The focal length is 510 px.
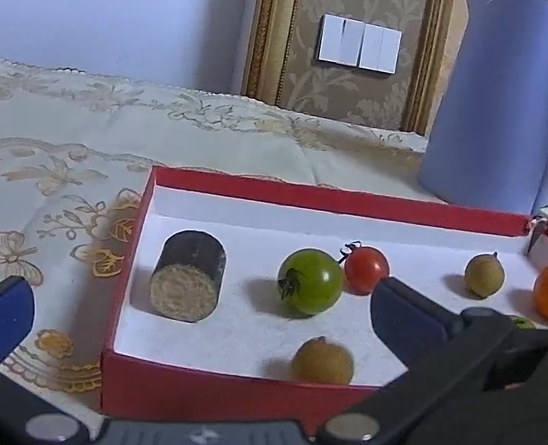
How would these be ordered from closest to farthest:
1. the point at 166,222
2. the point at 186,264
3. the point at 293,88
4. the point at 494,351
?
the point at 494,351
the point at 186,264
the point at 166,222
the point at 293,88

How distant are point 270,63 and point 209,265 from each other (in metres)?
0.75

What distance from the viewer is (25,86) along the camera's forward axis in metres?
0.56

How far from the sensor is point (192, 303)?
24.2 cm

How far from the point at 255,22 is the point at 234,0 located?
0.11m

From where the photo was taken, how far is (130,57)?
3.125ft

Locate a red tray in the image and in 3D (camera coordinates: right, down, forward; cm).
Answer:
(328, 196), at (3.8, -1.8, 35.9)

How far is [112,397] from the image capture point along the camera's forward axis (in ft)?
0.59

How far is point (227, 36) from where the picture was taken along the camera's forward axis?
0.99m

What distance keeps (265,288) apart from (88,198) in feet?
0.47

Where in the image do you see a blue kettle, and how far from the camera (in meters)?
[520,97], 0.441 meters

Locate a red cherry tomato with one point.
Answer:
(367, 270)

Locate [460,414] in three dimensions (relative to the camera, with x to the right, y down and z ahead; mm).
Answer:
(27, 27, 65)

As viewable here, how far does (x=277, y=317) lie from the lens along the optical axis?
267 millimetres

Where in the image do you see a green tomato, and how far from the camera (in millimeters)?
[311, 282], 261 millimeters

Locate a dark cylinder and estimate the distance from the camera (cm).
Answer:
(187, 286), 23.8 cm

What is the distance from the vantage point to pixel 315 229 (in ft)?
1.19

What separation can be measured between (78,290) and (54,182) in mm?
134

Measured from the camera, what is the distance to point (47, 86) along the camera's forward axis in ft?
1.92

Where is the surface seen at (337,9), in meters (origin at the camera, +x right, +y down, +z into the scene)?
(0.132, -0.406, 0.926)

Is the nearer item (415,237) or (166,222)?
(166,222)

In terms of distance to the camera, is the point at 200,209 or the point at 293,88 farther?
the point at 293,88
